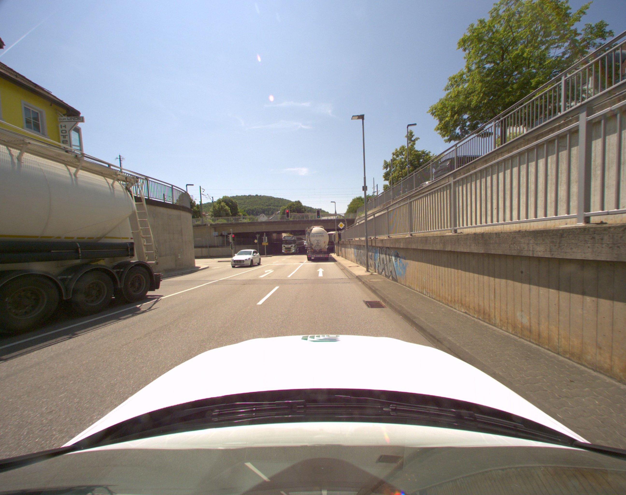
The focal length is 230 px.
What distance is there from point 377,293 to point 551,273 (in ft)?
15.4

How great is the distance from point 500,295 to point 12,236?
8.65 metres

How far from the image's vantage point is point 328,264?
21467 mm

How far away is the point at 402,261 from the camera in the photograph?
804 centimetres

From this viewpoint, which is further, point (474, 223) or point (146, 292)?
point (146, 292)

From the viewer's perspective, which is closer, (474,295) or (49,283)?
(474,295)

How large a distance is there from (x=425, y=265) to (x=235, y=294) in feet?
20.1

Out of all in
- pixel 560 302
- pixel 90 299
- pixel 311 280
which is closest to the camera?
pixel 560 302

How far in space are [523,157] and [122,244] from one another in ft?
31.3

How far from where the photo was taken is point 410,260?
7304 mm

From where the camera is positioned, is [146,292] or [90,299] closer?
[90,299]

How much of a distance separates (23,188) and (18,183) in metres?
0.11

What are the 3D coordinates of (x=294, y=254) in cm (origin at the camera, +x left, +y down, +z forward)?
(449, 156, 4659)

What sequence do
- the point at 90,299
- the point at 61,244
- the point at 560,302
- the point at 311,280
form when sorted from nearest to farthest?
the point at 560,302
the point at 61,244
the point at 90,299
the point at 311,280

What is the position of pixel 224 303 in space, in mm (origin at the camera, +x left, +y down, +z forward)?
(2590, 1588, 6519)

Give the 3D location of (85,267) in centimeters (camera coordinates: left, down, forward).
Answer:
(595, 55, 601)

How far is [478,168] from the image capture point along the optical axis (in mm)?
4099

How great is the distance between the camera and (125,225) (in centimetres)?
674

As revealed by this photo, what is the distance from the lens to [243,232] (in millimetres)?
46702

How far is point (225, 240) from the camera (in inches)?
1735

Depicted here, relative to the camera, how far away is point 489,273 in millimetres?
3888

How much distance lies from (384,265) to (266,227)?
39.7 m

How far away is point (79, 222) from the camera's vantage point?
5.43 meters
